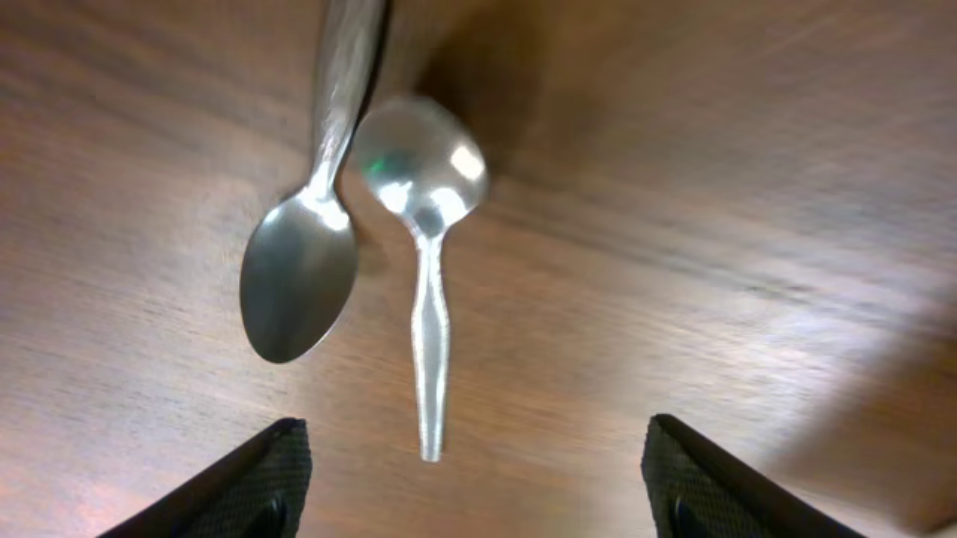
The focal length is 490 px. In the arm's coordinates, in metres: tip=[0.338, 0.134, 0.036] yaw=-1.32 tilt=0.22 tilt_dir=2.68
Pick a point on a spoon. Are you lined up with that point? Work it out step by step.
Spoon: at (416, 156)
Where the gripper would land: (502, 299)
Error right in the picture ≈ -0.018 m
Error up in the picture ≈ 0.044 m
Picture right, in the arm's axes = (cos(yaw), sin(yaw)) = (cos(-1.32), sin(-1.32)) = (0.248, -0.969)
Picture up, in the arm's axes = (-sin(yaw), cos(yaw)) = (0.969, 0.248)
Move = error right · picture right + error up · picture up = -0.018 · (0.248, -0.969) + 0.044 · (0.969, 0.248) = (0.038, 0.028) m
Goal = tip + move = (0.338, 0.134) + (0.038, 0.028) = (0.376, 0.162) m
Length of the move = √(0.038² + 0.028²) = 0.047 m
Lined up (within 0.02 m)? 0.047 ≥ 0.02, so no
